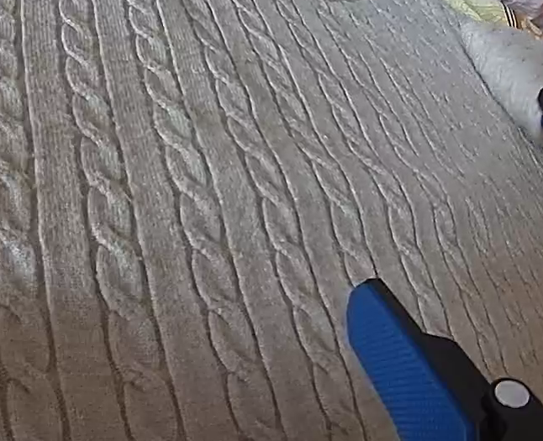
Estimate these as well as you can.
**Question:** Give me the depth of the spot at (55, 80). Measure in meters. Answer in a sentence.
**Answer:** The distance between the lens and the spot at (55, 80) is 0.152m.

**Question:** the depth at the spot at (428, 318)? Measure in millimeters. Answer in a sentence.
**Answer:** The camera sees the spot at (428, 318) at a depth of 178mm.

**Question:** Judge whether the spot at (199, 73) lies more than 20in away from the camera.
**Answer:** no

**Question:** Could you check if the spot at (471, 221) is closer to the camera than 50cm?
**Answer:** yes

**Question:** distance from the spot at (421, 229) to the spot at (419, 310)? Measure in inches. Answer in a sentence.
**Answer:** The actual distance between the spot at (421, 229) and the spot at (419, 310) is close to 1.4in.

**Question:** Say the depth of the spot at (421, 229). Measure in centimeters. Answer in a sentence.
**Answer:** The camera is separated from the spot at (421, 229) by 20.1cm.

